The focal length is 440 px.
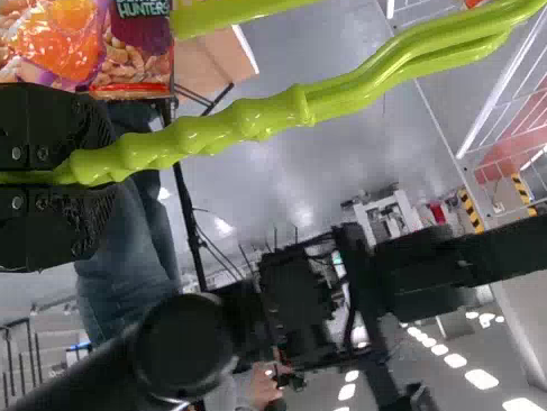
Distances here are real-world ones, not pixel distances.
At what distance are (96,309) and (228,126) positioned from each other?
3.268 ft

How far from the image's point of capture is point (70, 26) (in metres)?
0.23

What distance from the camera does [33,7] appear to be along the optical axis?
0.729ft

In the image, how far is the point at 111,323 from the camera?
102.5 cm

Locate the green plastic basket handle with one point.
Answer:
[302, 104]

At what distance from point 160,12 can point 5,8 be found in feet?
0.33

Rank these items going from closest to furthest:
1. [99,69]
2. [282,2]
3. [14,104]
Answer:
[14,104], [99,69], [282,2]

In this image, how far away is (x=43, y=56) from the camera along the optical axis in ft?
0.74

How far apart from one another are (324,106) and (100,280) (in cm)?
98.4

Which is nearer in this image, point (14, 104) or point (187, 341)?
point (14, 104)

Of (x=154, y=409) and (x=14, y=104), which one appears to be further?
(x=154, y=409)

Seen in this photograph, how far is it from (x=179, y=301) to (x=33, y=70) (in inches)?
7.75

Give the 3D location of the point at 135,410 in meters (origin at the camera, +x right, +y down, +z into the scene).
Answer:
(-0.098, 0.146, 0.320)

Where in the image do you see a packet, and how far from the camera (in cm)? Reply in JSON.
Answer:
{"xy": [66, 12], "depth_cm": 23.4}

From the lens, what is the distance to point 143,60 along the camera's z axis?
0.28 metres

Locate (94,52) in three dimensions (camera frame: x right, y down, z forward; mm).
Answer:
(-104, -89, 249)

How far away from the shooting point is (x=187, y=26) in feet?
1.24

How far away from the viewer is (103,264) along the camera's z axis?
1.02 meters

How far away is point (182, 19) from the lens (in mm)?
375
